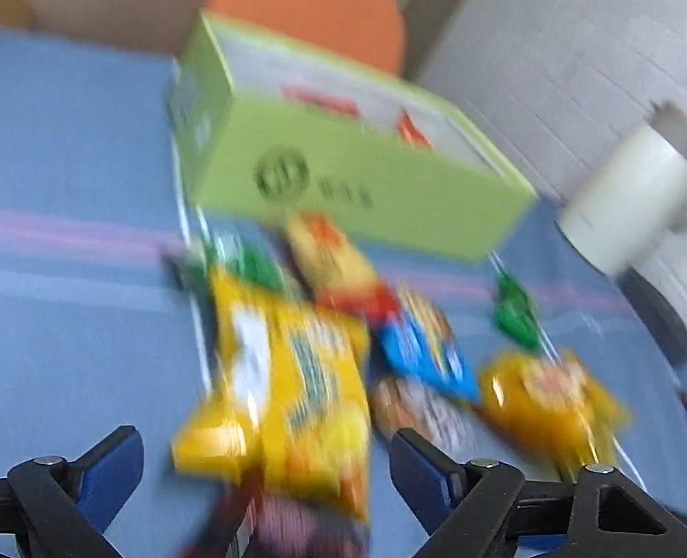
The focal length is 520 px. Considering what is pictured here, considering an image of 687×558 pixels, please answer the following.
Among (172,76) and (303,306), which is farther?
(172,76)

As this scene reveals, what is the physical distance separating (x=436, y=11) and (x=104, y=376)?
123.8 centimetres

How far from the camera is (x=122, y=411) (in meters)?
0.20

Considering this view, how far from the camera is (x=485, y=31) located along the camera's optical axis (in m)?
1.09

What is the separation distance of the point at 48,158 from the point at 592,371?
19.17 inches

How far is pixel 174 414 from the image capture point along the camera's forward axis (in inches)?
8.53

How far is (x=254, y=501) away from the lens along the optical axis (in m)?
0.17

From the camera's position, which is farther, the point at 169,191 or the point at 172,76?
the point at 172,76

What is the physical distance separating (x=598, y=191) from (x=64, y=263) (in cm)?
68.0

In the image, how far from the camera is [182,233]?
308 mm

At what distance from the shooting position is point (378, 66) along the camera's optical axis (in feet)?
2.83

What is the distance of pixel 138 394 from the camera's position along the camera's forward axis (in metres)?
0.21

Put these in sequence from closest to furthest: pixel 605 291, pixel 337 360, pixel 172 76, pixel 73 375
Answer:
1. pixel 73 375
2. pixel 337 360
3. pixel 172 76
4. pixel 605 291

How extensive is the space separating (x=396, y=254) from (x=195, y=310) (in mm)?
195

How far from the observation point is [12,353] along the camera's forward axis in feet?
0.63

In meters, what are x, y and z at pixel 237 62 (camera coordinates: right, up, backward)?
(-0.087, 0.190, -0.421)

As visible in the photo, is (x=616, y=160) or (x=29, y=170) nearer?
(x=29, y=170)

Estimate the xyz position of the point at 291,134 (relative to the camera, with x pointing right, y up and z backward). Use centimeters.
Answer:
(-3.0, 9.0, -31.7)

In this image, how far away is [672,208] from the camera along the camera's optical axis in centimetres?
62.9

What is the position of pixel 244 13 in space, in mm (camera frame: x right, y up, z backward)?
(-137, 405, -713)

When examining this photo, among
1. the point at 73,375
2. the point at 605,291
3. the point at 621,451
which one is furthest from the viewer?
the point at 605,291

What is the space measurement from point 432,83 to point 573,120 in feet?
1.45

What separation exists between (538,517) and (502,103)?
3.522 feet
